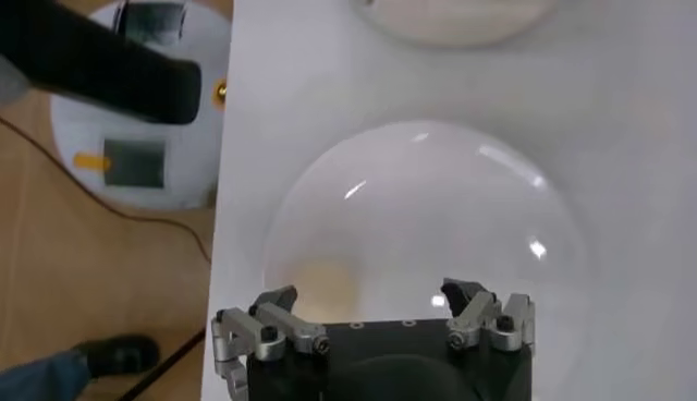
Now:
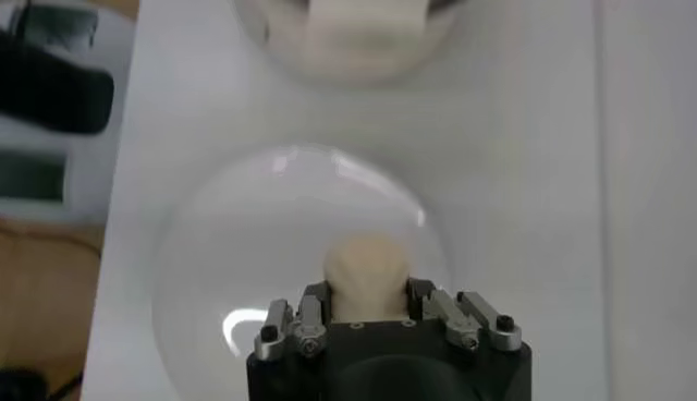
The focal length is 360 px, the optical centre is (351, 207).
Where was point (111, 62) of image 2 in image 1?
[199, 51]
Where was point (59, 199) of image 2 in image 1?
[160, 186]
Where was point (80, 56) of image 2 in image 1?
[171, 48]
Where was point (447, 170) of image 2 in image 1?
[575, 140]
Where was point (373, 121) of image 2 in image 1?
[486, 88]
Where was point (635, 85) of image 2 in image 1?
out of view
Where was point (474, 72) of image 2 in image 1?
[609, 20]
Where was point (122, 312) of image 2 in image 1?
[237, 294]
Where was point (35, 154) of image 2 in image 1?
[139, 144]
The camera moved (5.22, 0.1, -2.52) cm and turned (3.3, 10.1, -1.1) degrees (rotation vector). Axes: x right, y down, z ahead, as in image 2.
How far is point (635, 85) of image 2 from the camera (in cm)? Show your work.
Match in image 1: out of view, so can't triangulate
Depth ≈ 49.6 cm
